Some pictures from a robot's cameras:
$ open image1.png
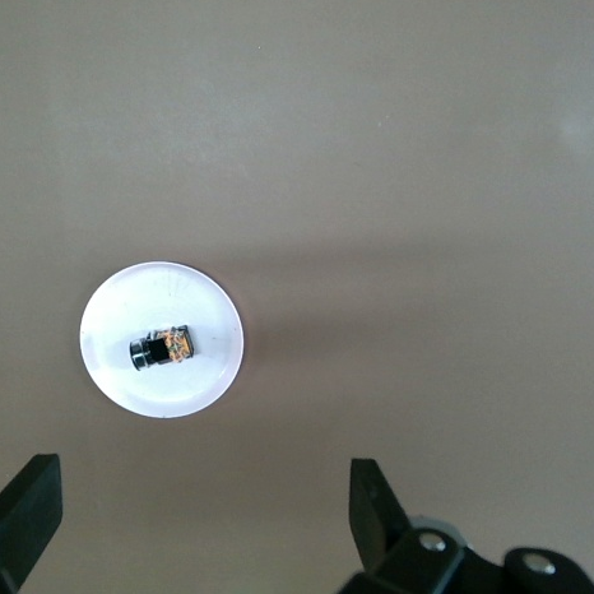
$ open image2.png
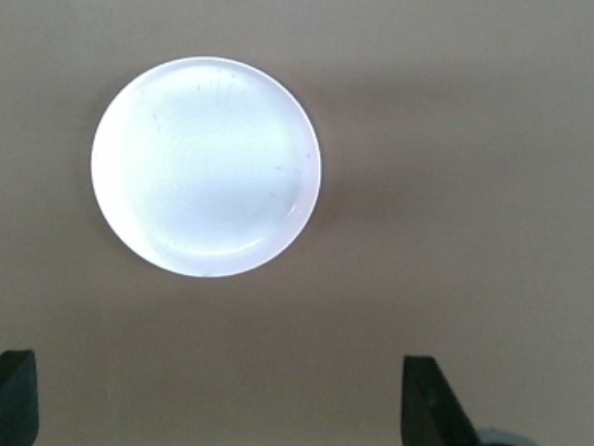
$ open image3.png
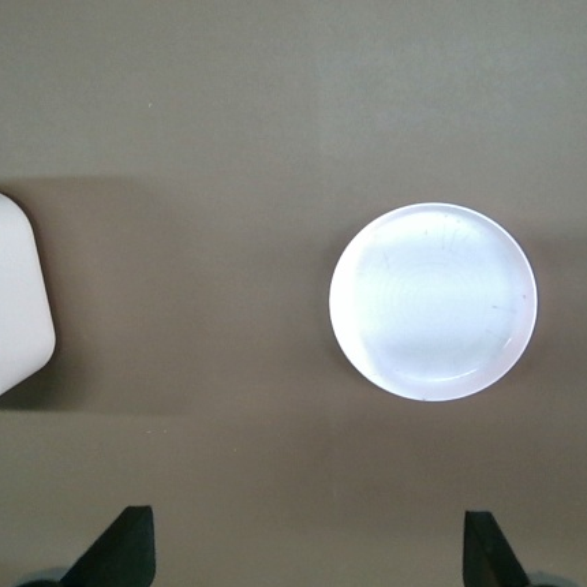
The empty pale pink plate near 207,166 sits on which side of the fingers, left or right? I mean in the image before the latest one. The empty pale pink plate near 207,166? left.
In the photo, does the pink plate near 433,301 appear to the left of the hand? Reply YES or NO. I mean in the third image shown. NO
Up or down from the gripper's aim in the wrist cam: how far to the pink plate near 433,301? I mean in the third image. Around 4.8 cm up, I think.
